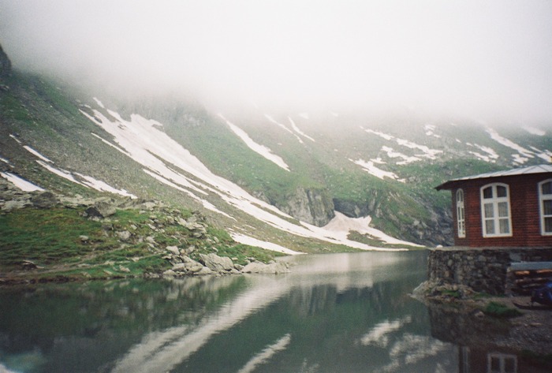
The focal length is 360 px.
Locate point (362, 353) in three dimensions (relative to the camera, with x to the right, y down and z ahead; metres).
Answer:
(3.90, 7.55, 16.39)

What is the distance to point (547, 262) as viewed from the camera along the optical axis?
73.6 feet

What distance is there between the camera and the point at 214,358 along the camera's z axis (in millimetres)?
15594

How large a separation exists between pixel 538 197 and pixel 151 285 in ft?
112

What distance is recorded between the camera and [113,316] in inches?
905

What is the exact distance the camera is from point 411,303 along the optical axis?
90.8 ft

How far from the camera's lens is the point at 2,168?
2264 inches

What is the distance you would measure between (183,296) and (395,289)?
1981 cm

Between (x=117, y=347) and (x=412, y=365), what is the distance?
13108mm

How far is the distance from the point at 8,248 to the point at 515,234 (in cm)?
4866

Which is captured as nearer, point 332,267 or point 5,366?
point 5,366

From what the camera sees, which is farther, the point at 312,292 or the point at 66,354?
the point at 312,292

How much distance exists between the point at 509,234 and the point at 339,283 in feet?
61.3

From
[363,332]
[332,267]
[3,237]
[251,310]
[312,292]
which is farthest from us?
[332,267]

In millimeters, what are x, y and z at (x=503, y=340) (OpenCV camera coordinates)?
(10252, 6929, 16359)

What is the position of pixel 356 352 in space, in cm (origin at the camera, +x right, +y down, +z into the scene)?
(370, 758, 1662)

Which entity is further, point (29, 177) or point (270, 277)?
point (29, 177)

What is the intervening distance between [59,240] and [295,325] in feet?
113

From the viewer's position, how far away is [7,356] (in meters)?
15.5

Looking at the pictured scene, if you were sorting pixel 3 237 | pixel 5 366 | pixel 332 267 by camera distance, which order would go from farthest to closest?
pixel 332 267, pixel 3 237, pixel 5 366

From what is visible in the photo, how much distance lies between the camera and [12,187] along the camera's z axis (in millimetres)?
51531

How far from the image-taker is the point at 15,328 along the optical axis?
64.8 feet

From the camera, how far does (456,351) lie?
15.7 metres
